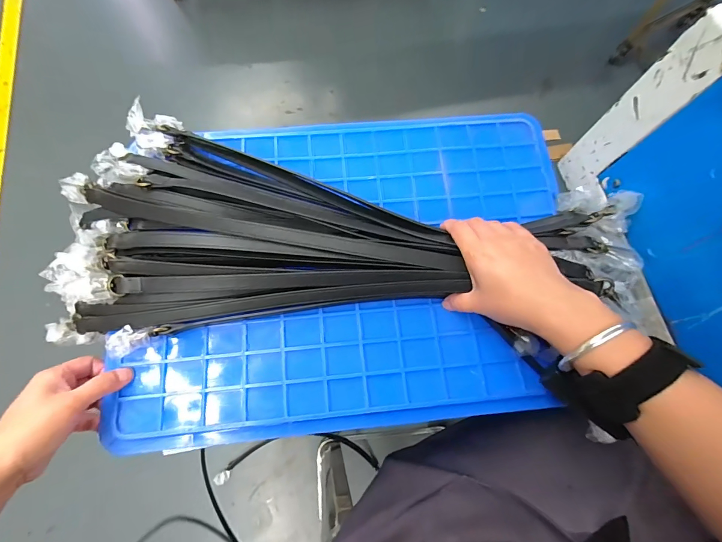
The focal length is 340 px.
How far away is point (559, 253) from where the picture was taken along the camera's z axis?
13.30 inches

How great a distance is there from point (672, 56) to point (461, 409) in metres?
0.360

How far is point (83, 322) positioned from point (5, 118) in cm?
155.3

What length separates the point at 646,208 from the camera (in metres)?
0.335

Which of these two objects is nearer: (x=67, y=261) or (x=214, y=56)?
(x=67, y=261)

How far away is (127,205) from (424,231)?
302 mm

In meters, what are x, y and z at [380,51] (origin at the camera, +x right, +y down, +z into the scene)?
(0.107, -1.204, 1.883)

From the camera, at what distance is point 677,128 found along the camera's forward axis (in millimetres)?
295

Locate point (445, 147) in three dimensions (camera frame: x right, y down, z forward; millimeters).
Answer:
(102, -150, 417)

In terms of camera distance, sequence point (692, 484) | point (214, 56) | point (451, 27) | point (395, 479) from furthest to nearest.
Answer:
point (451, 27), point (214, 56), point (395, 479), point (692, 484)

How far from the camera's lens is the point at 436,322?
1.190 ft

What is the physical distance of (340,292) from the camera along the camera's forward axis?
0.359 m

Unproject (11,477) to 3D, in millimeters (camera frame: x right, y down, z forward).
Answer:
(-263, 155, 258)

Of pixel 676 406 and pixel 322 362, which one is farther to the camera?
pixel 322 362

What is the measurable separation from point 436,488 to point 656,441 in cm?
20.2

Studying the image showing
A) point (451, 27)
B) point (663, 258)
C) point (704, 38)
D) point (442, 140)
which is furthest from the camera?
point (451, 27)

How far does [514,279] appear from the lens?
28.3 cm

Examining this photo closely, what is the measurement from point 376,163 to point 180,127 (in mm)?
251

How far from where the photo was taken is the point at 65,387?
1.022ft

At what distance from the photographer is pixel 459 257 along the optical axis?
0.327 metres

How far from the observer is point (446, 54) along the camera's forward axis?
6.026 feet

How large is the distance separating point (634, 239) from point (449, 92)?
68.45 inches

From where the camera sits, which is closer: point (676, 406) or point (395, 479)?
point (676, 406)
